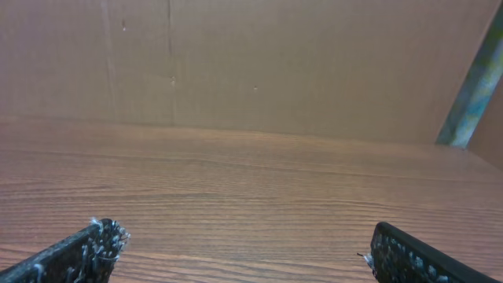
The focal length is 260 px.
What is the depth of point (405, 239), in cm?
7.7
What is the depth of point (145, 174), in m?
0.444
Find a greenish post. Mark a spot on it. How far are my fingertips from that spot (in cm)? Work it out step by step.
Where the fingertips would meet: at (248, 234), depth ≈ 9.5 cm
Greenish post: at (471, 79), depth ≈ 57.5 cm
Forward = object depth − fingertip depth = 57.5 − 9.5 = 48.0 cm
Right of the fingertips ≈ 50.7 cm
Down from the fingertips ≈ -17.5 cm
Total distance = √(forward² + right² + down²) = √(48.0² + 50.7² + (-17.5)²) = 72.0 cm
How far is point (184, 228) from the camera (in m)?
0.338
